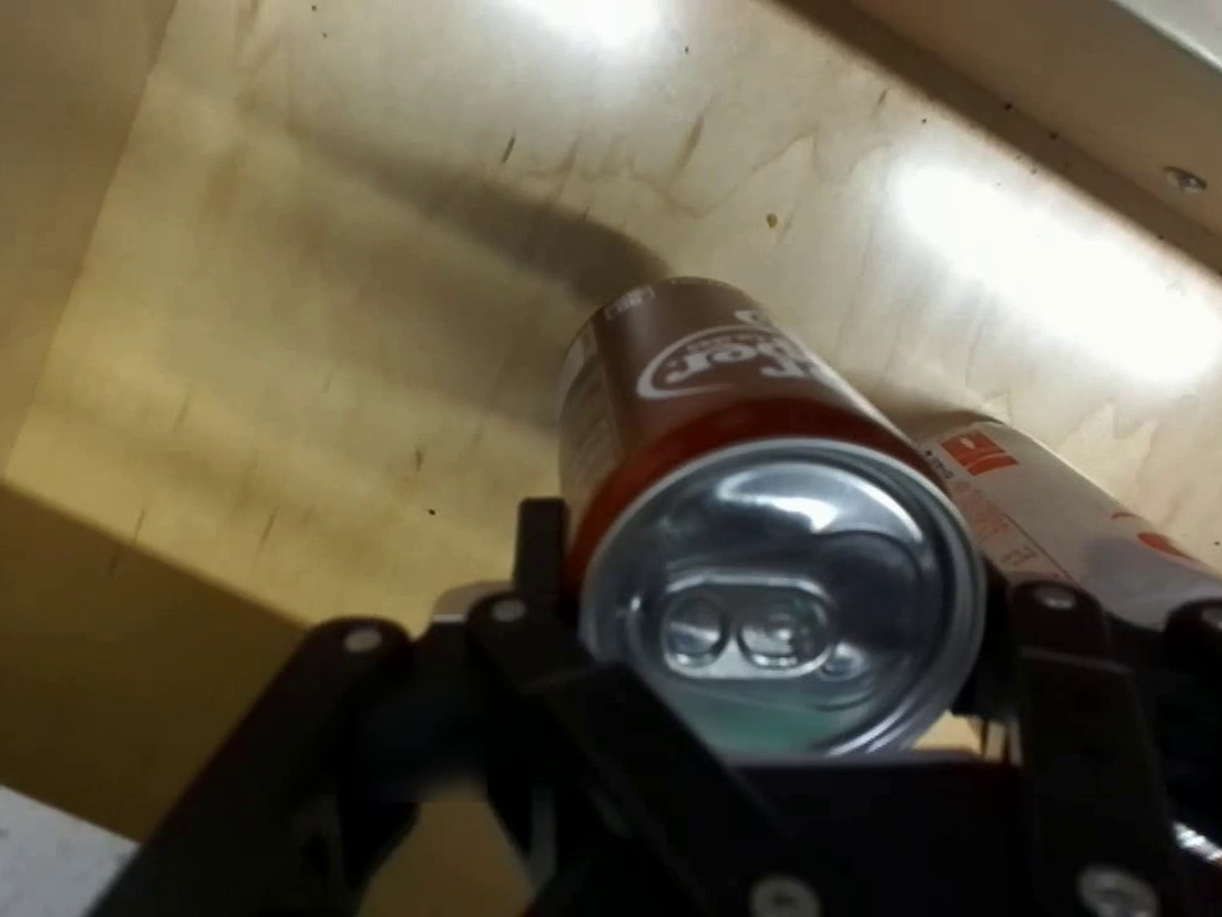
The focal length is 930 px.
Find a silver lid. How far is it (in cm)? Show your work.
Position in the image: (784, 581)
Opposite edges: (582, 597), (983, 597)
Span in the image = 983 − 582 = 401 px
Physical span ≈ 5.6 cm
Depth = focal length × physical span ÷ span in the image = 930 × 5.6 ÷ 401 = 13.0 cm
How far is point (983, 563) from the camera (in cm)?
12.4
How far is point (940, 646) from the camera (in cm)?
12.5
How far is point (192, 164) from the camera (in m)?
0.24
